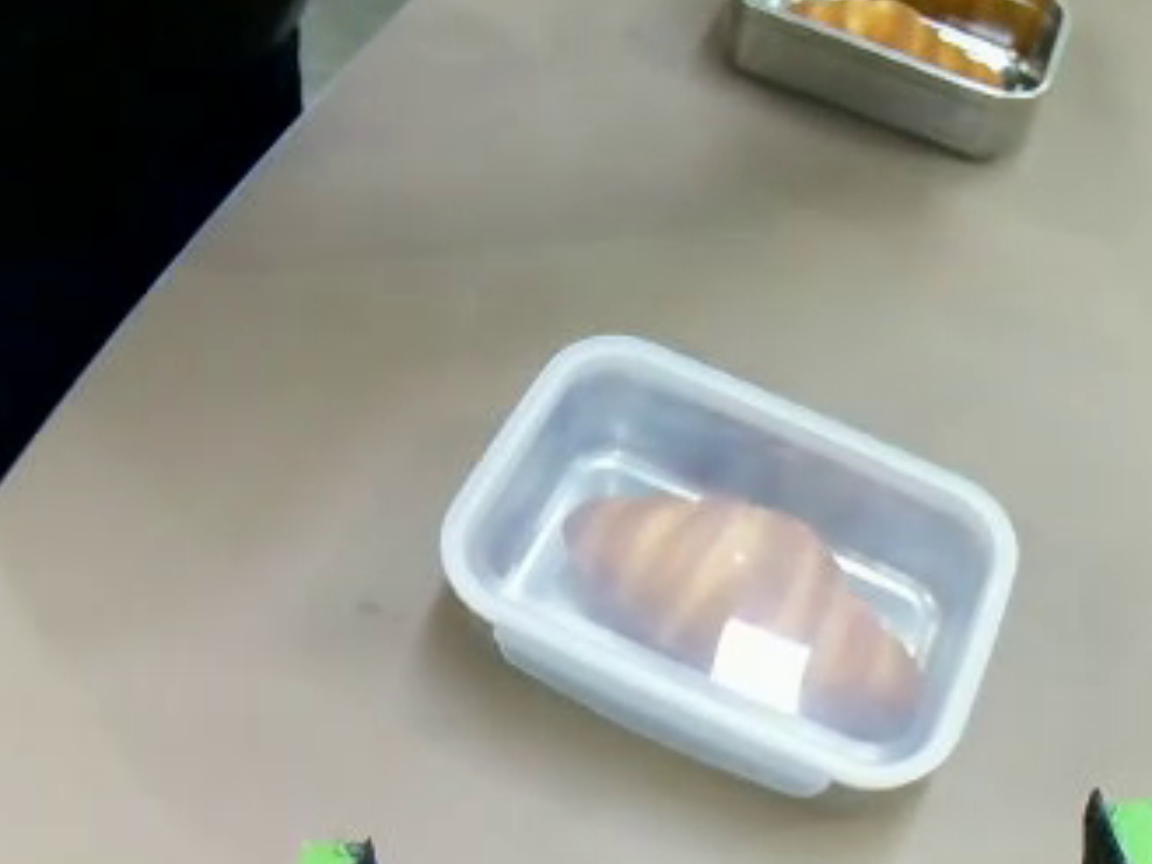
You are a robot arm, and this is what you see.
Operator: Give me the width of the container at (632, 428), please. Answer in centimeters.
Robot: 13.6 cm, roughly.
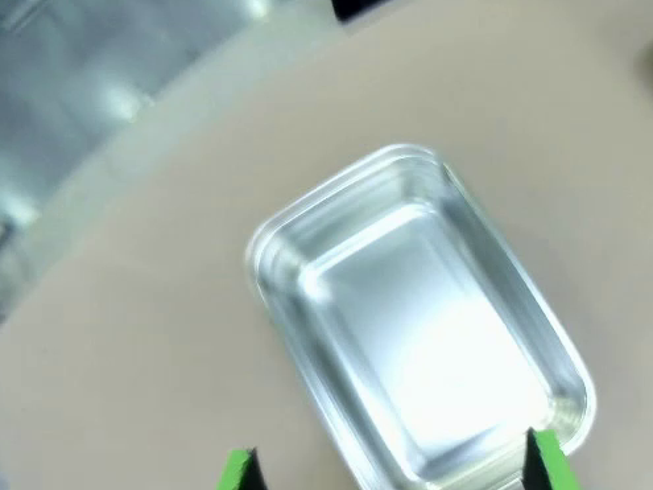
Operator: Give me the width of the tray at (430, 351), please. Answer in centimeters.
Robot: 13.0 cm, roughly.
